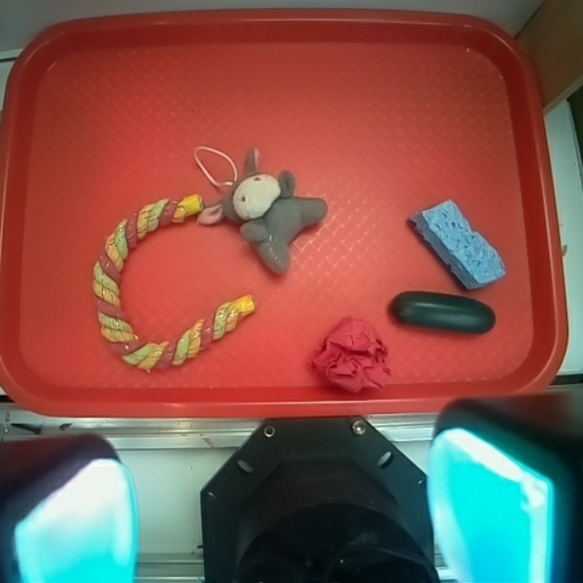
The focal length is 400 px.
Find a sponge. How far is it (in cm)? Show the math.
Pixel: (459, 242)
Endpoints: (428, 209), (491, 283)
Size in the image = √((491 − 428)² + (283 − 209)²) = 97 px
Actual size ≈ 7.0 cm
Distance from the camera = focal length × actual size ÷ size in the image = 400 × 7.0 ÷ 97 = 28.9 cm
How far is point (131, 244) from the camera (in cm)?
28.5
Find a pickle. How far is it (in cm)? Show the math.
Pixel: (441, 312)
Endpoints: (390, 305), (495, 319)
Size in the image = √((495 − 390)² + (319 − 305)²) = 106 px
Actual size ≈ 7.6 cm
Distance from the camera = focal length × actual size ÷ size in the image = 400 × 7.6 ÷ 106 = 28.7 cm
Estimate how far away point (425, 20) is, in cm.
29.9
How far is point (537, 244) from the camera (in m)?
0.30
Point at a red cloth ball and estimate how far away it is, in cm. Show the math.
Pixel: (352, 357)
Endpoints: (329, 334), (381, 386)
Size in the image = √((381 − 329)² + (386 − 334)²) = 74 px
Actual size ≈ 4.7 cm
Distance from the camera = focal length × actual size ÷ size in the image = 400 × 4.7 ÷ 74 = 25.4 cm
